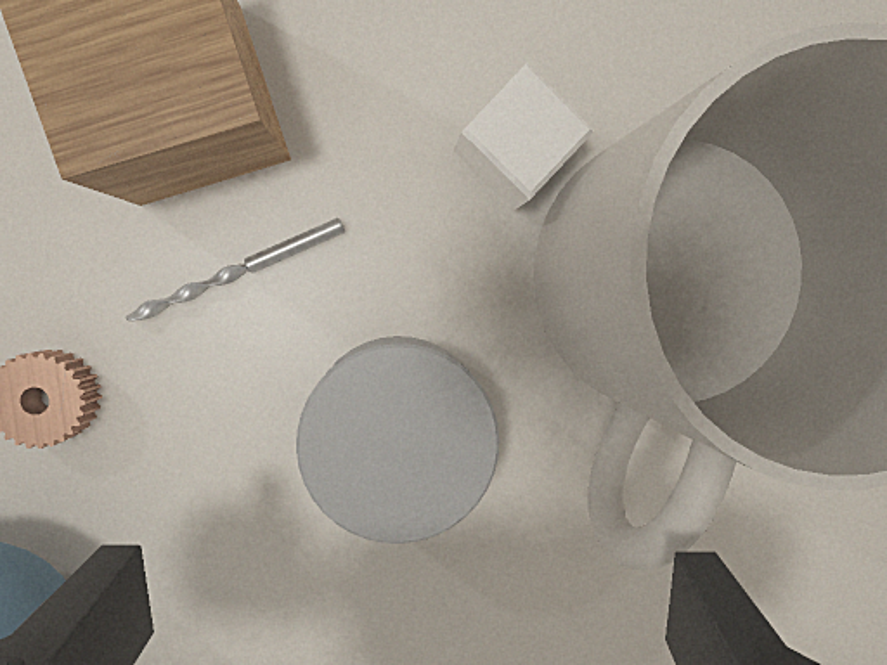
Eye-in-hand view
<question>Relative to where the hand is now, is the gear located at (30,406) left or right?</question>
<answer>Left, no doubt.</answer>
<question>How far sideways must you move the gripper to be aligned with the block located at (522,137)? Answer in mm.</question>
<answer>28 millimetres to the right, more or less.</answer>
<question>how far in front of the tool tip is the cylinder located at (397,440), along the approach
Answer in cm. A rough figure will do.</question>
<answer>Approximately 5 centimetres.</answer>
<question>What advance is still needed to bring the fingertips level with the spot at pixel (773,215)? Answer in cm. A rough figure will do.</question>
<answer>Approximately 11 centimetres.</answer>
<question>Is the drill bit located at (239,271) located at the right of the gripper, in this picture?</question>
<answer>Nope.</answer>
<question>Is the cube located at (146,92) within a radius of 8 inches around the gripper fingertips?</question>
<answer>Yep.</answer>
